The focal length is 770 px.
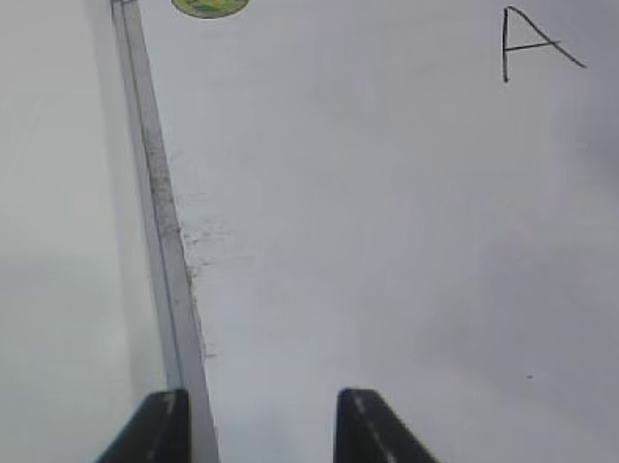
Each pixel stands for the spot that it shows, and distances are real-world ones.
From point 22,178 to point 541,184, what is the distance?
0.954ft

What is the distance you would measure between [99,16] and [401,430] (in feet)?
1.63

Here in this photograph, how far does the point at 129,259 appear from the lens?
39.9 centimetres

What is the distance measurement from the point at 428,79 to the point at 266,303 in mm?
198

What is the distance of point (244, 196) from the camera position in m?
0.42

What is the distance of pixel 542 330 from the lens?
1.226ft

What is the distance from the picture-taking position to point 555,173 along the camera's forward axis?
44.3cm

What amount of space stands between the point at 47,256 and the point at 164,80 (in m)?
0.14

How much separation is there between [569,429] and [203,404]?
15.8 centimetres

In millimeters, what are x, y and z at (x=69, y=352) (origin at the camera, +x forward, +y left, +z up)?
(362, 115, -58)

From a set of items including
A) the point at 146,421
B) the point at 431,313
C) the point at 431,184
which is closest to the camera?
the point at 146,421

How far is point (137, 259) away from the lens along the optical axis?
0.40 m

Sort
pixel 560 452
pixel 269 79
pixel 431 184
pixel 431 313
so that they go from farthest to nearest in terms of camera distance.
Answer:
pixel 269 79 → pixel 431 184 → pixel 431 313 → pixel 560 452

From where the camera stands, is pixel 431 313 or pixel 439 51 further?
pixel 439 51

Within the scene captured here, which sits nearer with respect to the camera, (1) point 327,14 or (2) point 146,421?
(2) point 146,421

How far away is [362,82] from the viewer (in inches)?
19.23

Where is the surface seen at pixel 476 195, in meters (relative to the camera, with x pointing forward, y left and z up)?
(0.429, -0.090, 0.020)

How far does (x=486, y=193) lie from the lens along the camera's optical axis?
16.94 inches

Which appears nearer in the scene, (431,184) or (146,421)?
(146,421)

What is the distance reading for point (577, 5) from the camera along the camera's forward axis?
54.6cm

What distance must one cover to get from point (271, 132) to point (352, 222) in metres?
0.08

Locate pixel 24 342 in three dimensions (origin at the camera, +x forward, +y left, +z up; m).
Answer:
(0.364, 0.138, -0.054)

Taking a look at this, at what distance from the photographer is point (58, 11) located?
53.8cm
